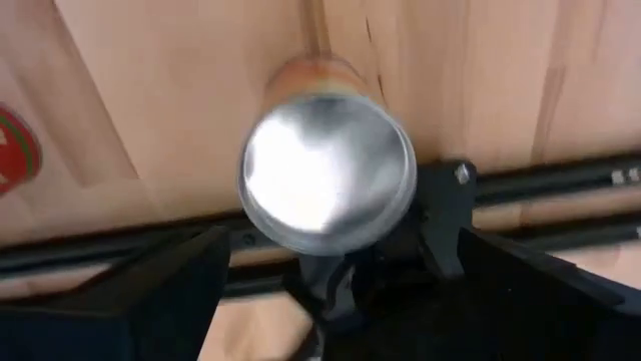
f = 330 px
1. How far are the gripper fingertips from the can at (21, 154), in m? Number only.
0.221
